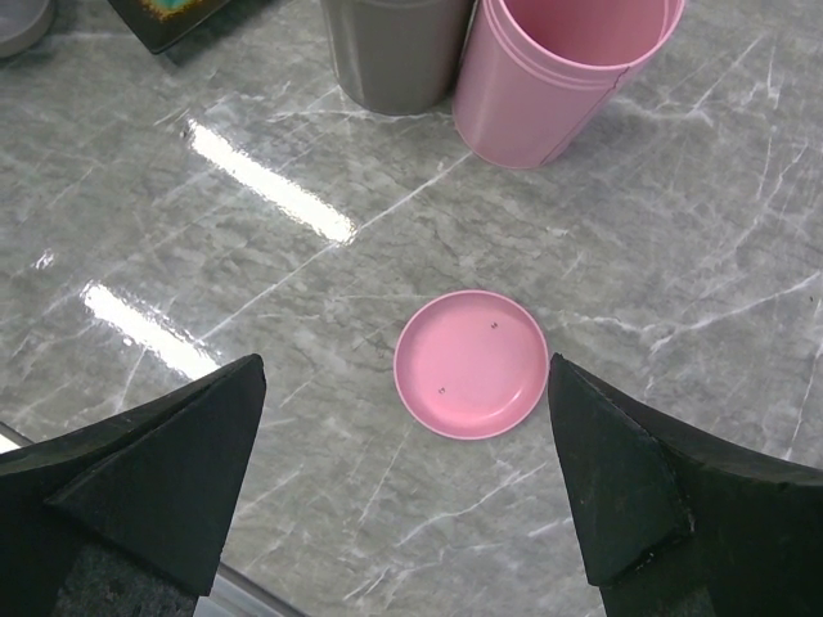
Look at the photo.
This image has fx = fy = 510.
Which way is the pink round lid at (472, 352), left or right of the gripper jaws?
right

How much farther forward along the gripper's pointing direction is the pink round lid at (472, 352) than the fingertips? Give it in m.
about 0.139 m

